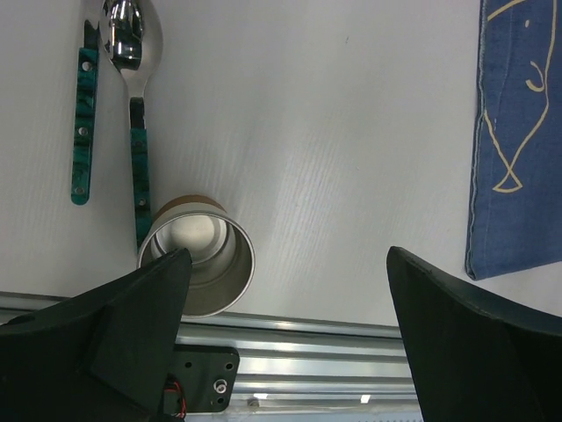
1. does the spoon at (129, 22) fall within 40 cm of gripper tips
Yes.
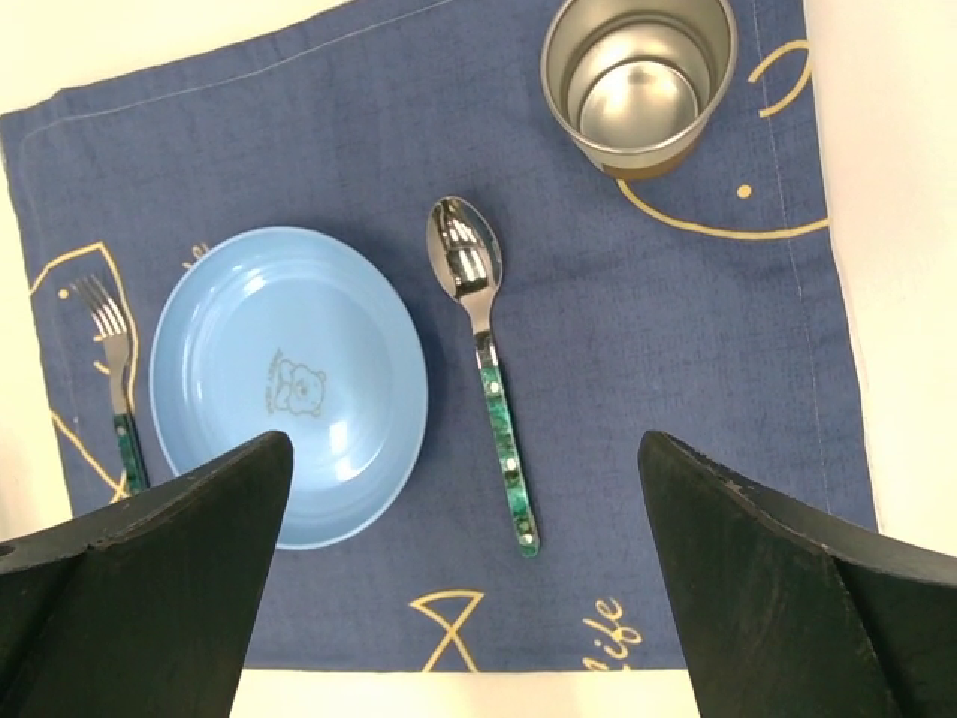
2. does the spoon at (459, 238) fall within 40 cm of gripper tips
Yes.
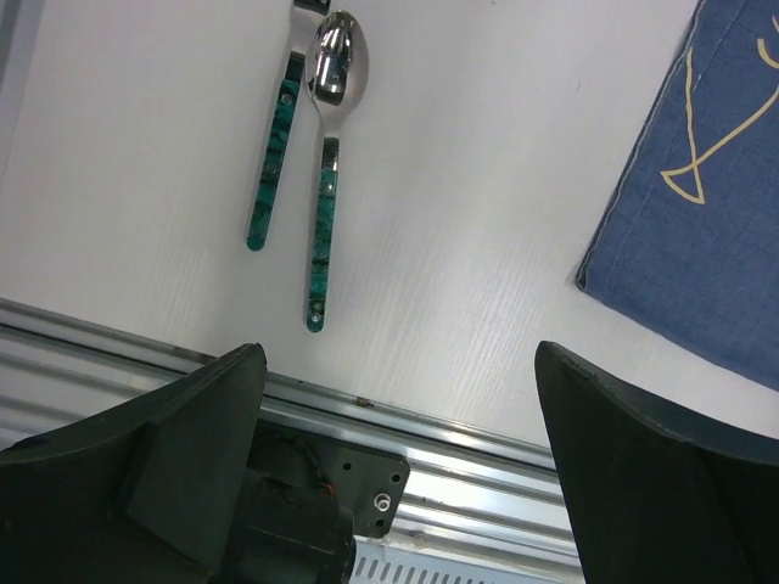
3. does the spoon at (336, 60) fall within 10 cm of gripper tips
No.
